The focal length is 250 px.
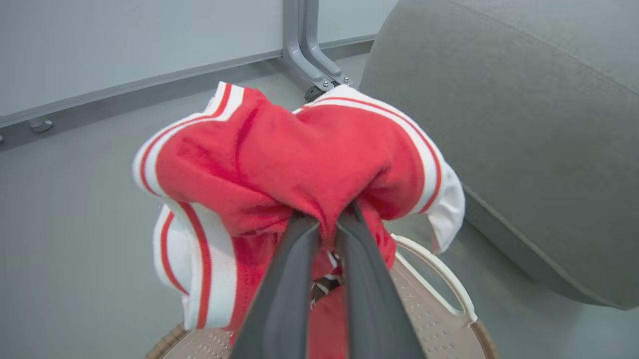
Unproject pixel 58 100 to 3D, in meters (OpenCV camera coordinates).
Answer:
(-0.496, -0.151, 0.436)

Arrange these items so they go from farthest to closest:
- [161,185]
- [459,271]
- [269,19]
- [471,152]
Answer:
[269,19] → [459,271] → [471,152] → [161,185]

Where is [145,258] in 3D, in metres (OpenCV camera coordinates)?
(-0.269, 0.123, 0.376)

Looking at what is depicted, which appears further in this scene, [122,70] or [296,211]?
[122,70]

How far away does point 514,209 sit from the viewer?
1.135ft

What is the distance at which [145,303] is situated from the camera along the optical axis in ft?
1.120

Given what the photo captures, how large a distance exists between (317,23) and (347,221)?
732 millimetres

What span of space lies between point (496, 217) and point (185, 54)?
0.684 meters

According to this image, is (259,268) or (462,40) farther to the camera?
(462,40)

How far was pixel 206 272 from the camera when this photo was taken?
92 millimetres

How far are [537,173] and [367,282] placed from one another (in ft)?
1.193

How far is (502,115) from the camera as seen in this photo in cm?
31.0

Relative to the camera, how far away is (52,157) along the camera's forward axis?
45.5 cm

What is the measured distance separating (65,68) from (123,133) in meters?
0.149

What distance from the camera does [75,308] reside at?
324 millimetres

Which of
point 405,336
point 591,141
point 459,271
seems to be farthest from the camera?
point 459,271

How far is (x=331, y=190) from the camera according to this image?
8.0 centimetres

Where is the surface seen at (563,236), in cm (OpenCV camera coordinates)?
(32.1, 7.5, 30.8)

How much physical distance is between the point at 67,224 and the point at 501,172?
2.236 ft

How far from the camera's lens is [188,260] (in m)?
0.096

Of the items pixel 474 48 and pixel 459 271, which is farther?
pixel 459 271

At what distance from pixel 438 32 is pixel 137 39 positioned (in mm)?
543

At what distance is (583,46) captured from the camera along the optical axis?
255mm
